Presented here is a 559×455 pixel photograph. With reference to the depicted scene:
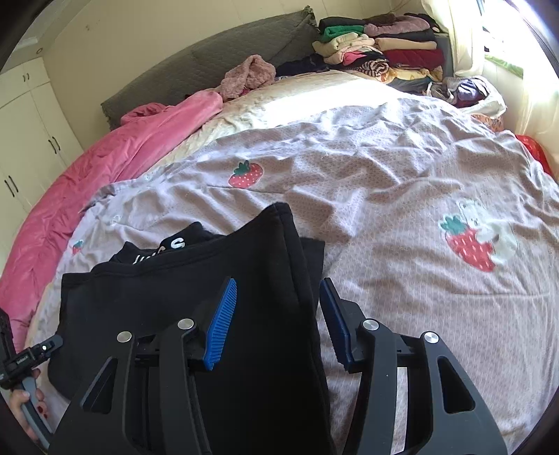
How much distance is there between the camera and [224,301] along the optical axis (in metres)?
0.095

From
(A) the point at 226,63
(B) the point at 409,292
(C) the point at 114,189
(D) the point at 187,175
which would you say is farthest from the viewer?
(A) the point at 226,63

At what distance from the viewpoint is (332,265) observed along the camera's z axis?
17.1cm

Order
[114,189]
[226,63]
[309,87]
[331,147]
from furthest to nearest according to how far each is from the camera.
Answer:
[226,63], [309,87], [114,189], [331,147]

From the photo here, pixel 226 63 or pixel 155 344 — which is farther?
pixel 226 63

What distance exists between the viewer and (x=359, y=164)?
0.788ft

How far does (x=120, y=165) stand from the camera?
627 millimetres

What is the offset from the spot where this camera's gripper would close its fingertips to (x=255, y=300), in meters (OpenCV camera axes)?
(-0.018, 0.016, 0.025)

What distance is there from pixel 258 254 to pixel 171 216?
0.657 feet

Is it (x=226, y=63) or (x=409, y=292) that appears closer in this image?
(x=409, y=292)

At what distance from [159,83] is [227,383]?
214.7 centimetres

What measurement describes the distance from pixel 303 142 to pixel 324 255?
234mm

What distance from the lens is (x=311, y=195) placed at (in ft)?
0.752

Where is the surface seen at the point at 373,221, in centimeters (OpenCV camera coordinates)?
(8.8, -0.8, 18.5)

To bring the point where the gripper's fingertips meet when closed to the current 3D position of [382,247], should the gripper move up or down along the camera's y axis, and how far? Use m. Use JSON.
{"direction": "up", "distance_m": 0.021}

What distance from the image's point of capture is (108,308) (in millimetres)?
188

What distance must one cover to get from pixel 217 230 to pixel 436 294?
23.4 cm

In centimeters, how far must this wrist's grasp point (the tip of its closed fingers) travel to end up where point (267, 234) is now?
5.9

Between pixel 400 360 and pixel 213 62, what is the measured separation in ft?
6.603

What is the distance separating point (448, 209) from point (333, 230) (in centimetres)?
12.5

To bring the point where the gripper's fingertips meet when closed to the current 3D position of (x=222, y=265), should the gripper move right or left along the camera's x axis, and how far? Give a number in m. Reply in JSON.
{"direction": "left", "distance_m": 0.051}

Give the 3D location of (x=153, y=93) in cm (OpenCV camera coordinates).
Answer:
(-112.6, -123.4, 140.5)

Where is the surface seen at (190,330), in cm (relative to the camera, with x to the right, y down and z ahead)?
(-3.3, 3.8, 7.1)

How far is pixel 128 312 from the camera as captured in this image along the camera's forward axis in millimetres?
180

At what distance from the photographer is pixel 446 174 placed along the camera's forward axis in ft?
0.608

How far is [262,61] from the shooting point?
1165 millimetres

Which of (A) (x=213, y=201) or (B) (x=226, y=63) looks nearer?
(A) (x=213, y=201)
